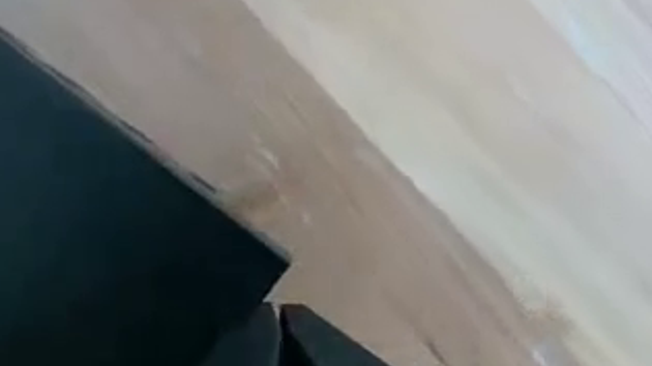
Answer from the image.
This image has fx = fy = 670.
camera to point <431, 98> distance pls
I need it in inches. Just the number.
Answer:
5.7
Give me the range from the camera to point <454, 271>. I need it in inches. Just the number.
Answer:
5.7
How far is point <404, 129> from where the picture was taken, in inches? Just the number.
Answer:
5.7
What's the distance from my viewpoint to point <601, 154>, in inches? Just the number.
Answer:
5.9
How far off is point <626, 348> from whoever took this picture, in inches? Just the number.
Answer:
5.9
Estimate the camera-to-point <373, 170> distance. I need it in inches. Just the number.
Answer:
5.7
